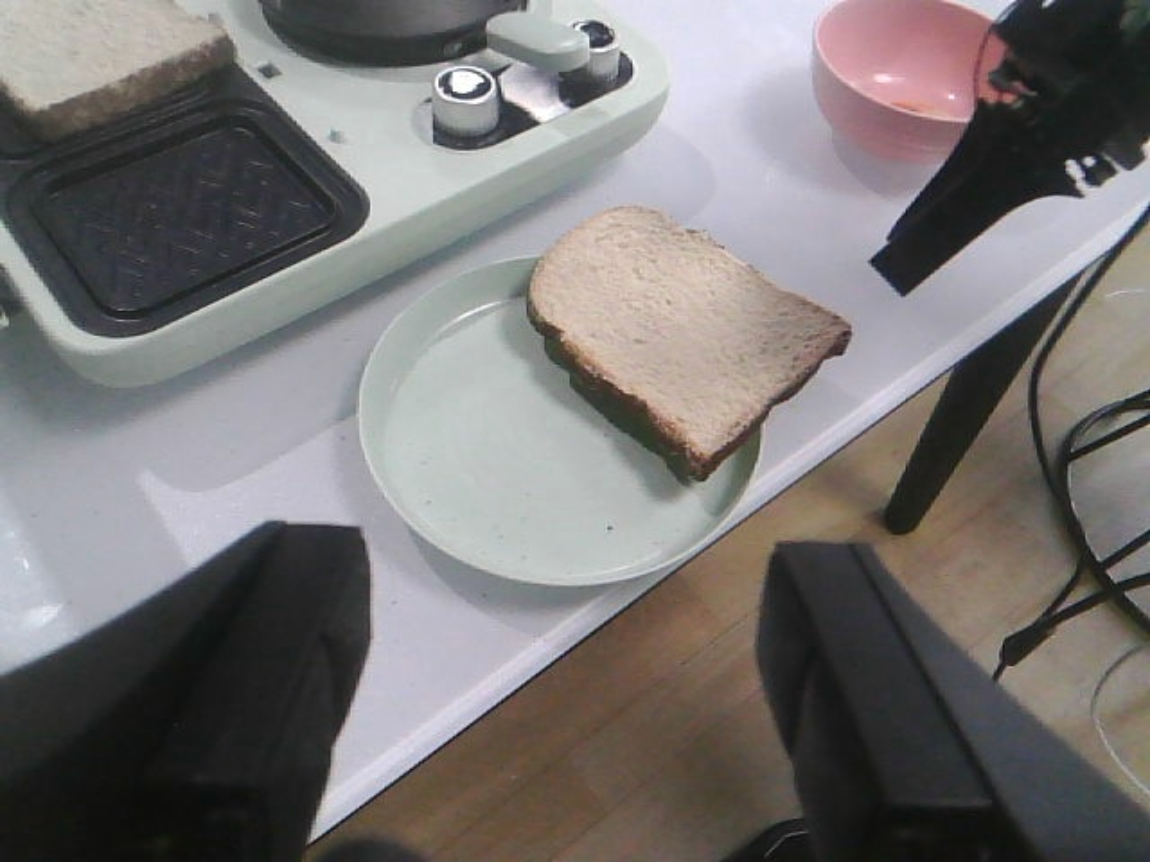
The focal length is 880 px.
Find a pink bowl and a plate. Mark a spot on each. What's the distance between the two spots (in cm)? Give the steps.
Pink bowl: pixel (895, 67), depth: about 58.6 cm
Plate: pixel (489, 453), depth: about 40.3 cm
Difference in the image plane: about 34.9 cm
Depth difference = 58.6 - 40.3 = 18.3 cm
Distance = sqrt(difference in the image plane^2 + depth difference^2) = sqrt(34.9^2 + 18.3^2) = 39.4 cm
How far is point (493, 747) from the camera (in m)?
1.080
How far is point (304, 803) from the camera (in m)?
0.087
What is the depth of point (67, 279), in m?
0.377
